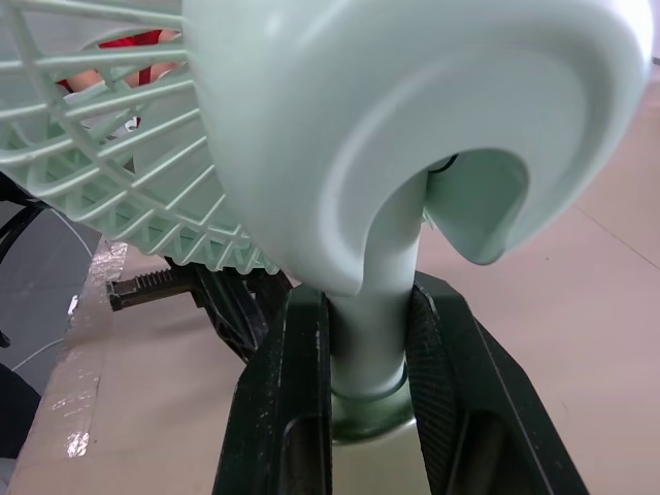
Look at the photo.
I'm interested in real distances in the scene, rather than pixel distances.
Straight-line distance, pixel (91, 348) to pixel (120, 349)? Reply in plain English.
Close to 18 millimetres.

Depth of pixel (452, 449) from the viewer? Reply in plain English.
The camera is 61 millimetres from pixel (452, 449).

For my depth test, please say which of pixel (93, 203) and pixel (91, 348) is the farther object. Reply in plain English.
Pixel (91, 348) lies farther out.

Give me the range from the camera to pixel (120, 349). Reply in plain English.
Its depth is about 234 millimetres.

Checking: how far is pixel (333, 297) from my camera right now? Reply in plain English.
About 77 millimetres from the camera.

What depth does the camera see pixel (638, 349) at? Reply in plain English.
Estimated at 215 millimetres.

